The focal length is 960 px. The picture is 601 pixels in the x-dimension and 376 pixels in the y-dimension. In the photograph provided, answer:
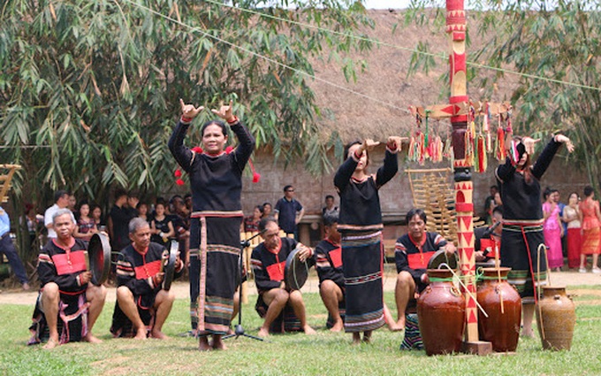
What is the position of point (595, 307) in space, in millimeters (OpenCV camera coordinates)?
(3767, 1525, 12227)

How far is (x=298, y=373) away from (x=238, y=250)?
1.79 meters

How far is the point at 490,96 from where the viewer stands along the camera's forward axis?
20703mm

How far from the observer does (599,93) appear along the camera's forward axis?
19.6 m

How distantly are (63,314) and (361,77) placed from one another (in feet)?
47.6

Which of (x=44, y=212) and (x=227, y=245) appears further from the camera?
(x=44, y=212)

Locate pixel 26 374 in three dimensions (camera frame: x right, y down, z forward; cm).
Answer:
(-218, 148, 761)

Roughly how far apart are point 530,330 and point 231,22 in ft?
30.5

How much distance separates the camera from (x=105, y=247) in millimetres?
9578

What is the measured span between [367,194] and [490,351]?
200 centimetres

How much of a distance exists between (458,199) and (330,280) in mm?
3219

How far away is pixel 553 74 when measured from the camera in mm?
19516

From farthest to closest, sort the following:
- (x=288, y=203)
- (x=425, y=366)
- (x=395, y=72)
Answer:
1. (x=395, y=72)
2. (x=288, y=203)
3. (x=425, y=366)

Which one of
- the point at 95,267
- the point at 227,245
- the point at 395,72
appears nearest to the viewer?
the point at 227,245

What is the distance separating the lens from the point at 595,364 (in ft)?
23.6

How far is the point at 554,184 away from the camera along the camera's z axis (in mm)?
22109

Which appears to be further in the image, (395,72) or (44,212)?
(395,72)

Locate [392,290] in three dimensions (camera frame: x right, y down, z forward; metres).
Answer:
(1.50, 1.67, 15.59)

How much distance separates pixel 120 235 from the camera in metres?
17.1

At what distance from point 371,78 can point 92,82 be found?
9.03 meters

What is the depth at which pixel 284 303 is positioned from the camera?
10438 millimetres

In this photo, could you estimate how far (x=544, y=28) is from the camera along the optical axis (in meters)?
18.9
